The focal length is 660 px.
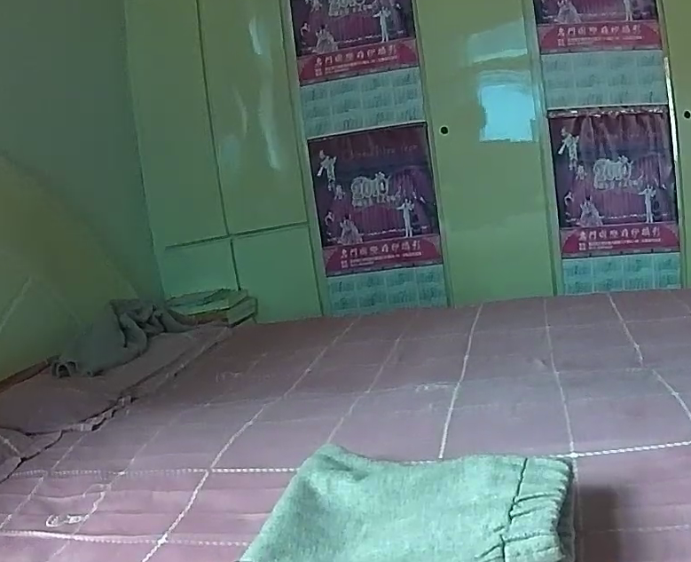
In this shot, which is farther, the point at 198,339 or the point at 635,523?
the point at 198,339

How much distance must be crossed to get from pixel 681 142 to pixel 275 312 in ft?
4.794

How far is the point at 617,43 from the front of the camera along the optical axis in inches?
73.97

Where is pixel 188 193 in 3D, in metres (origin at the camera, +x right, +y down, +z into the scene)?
(-0.552, -0.317, 2.278)

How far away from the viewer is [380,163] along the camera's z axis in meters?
2.119

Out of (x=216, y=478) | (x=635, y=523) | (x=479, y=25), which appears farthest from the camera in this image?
(x=479, y=25)

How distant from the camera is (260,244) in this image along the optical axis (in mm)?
2253

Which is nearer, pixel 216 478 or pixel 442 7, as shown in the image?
pixel 216 478

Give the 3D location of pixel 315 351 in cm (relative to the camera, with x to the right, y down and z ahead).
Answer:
(-6.4, 14.7, 139.7)

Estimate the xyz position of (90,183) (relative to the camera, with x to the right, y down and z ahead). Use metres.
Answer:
(-0.798, -0.331, 1.961)

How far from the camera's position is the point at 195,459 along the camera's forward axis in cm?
87.2

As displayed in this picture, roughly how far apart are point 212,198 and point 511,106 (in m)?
1.033

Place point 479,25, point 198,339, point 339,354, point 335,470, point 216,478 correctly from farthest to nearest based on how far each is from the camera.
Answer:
point 479,25 > point 198,339 > point 339,354 > point 216,478 > point 335,470

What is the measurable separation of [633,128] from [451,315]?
971 millimetres

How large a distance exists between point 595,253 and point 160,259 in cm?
149.5

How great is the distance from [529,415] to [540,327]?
1.576 feet

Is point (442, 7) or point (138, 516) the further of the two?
point (442, 7)

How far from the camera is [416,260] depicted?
2.143 metres

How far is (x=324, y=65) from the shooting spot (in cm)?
209.9

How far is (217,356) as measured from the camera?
58.95 inches

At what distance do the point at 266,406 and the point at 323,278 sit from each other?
3.900 ft

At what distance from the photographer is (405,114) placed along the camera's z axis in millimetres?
2072

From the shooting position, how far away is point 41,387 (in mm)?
1308
